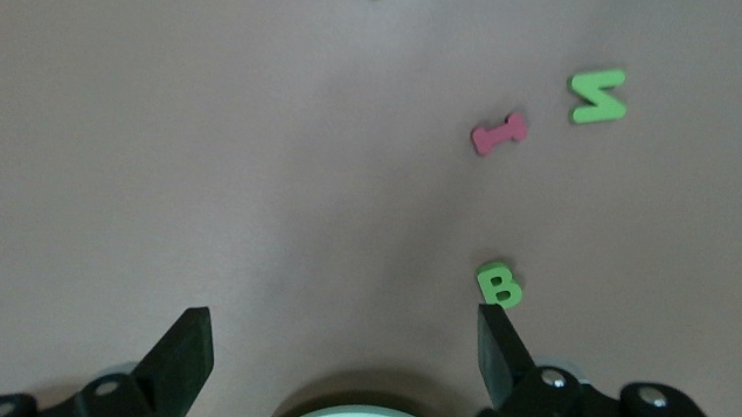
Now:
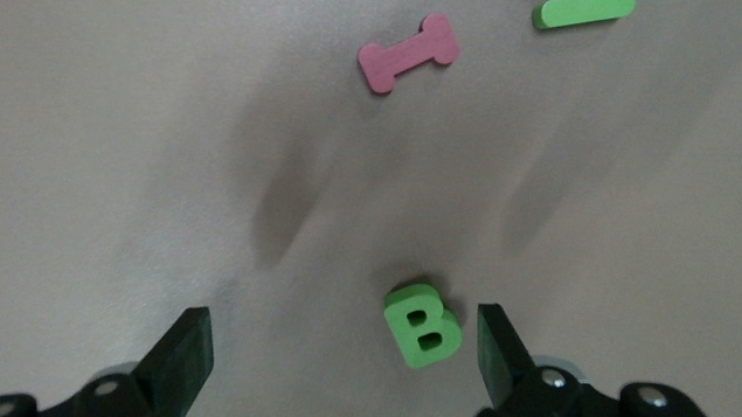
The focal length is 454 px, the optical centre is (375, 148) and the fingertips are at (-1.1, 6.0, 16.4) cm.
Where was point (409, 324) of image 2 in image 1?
[491, 284]
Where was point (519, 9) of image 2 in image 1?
[561, 112]
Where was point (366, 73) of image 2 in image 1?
[475, 143]
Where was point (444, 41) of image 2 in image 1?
[519, 128]
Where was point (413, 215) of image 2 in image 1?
[496, 222]
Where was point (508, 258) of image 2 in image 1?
[550, 251]
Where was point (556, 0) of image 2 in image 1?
[581, 108]
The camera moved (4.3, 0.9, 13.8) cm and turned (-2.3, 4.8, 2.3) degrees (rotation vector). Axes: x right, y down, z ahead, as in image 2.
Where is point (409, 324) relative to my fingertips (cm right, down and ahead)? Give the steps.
Match in image 1: (491, 284)
Lens distortion: small
Corrected for the turn = (491, 284) rotated by (2.3, -4.8, -2.3) degrees = (455, 258)
Shift in y = 258 - 324 = -66 px
Pixels from centre = 258 - 148 = 110 px
Depth = (focal length * move down - pixels from centre * move ahead) / shift = (454 * 0.9 - 110 * 13.8) / (-66) = (408.6 - 1518) / (-66) = -1109.4 / (-66) = 16.8 cm
Right of the camera = (x - centre x) * depth / focal length = (409 - 375) * 16.8 / 454 = 1.3 cm
Down from the camera = (y - centre y) * depth / focal length = (324 - 148) * 16.8 / 454 = 6.5 cm
From the fingertips = (right, down, depth) - fingertips = (1.3, 6.5, 16.8) - (-1.1, 6.0, 16.4) = (2.4, 0.5, 0.4) cm
Is that point where the fingertips would close? maybe
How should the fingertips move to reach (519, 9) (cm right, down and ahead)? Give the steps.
Match in image 1: (561, 112)
Lens distortion: small
Corrected for the turn = (561, 112) rotated by (2.3, -4.8, -2.3) degrees = (517, 88)
Shift in y = 88 - 9 = 79 px
Pixels from centre = 88 - 148 = -60 px
Depth = (focal length * move down - pixels from centre * move ahead) / shift = (454 * 0.9 - (-60) * 13.8) / 79 = (408.6 - (-828)) / 79 = 1236.6 / 79 = 15.7 cm
Right of the camera = (x - centre x) * depth / focal length = (519 - 375) * 15.7 / 454 = 5.0 cm
Down from the camera = (y - centre y) * depth / focal length = (9 - 148) * 15.7 / 454 = -4.8 cm
From the fingertips = (right, down, depth) - fingertips = (5.0, -4.8, 15.7) - (-1.1, 6.0, 16.4) = (6.1, -10.8, -0.7) cm
Is that point where the fingertips would close? no
